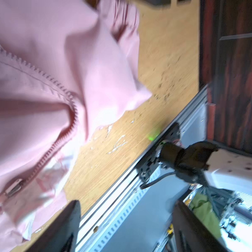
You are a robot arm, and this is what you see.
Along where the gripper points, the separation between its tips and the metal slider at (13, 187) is 5.5 cm.
